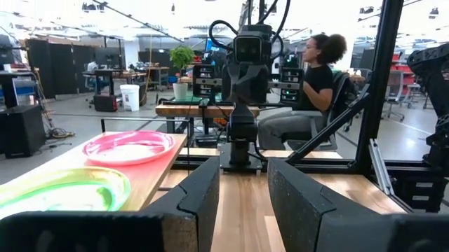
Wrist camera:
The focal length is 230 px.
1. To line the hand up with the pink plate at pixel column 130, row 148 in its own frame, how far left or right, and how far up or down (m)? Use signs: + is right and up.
[-0.195, -0.130]
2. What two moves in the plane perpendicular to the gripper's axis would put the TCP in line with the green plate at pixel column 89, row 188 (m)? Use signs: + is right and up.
[-0.190, -0.121]
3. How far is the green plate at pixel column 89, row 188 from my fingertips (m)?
0.272
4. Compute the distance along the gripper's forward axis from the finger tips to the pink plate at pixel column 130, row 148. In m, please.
0.298
